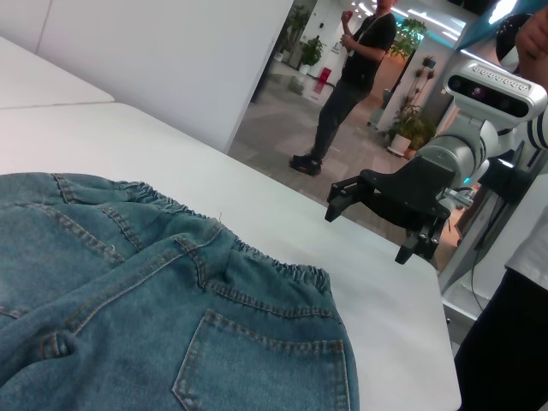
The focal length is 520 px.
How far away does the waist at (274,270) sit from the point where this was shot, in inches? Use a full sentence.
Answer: Looking through the camera, the waist at (274,270) is about 18.9 inches away.
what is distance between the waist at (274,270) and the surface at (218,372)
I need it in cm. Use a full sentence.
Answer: Measured point to point, the waist at (274,270) and the surface at (218,372) are 14.9 centimetres apart.
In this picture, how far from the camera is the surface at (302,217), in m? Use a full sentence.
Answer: Measured from the camera, the surface at (302,217) is 0.747 metres away.
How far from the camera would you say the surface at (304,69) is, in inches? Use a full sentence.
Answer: The estimated depth of the surface at (304,69) from the camera is 195.3 inches.
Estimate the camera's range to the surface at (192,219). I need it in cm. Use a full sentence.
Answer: In this image, the depth of the surface at (192,219) is roughly 48.2 centimetres.
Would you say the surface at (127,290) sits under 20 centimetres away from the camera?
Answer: Nope.
